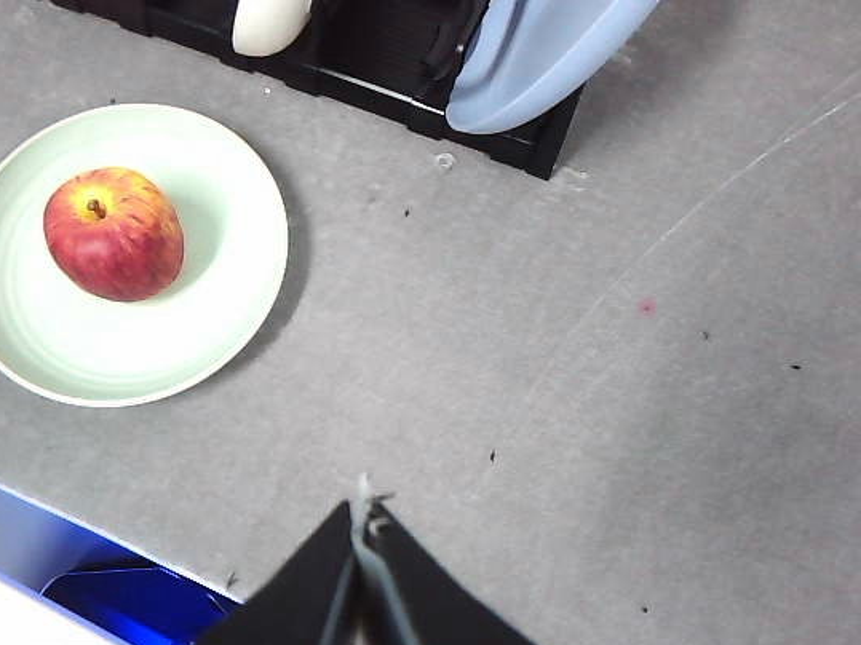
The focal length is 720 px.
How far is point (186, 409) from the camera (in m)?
0.425
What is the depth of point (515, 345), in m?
0.432
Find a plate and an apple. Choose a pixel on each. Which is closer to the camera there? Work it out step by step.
Plate: pixel (214, 304), depth ≈ 43.8 cm
Apple: pixel (112, 233), depth ≈ 38.3 cm
Comparison: 38.3 < 43.8
Closer: apple
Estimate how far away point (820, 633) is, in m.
0.381
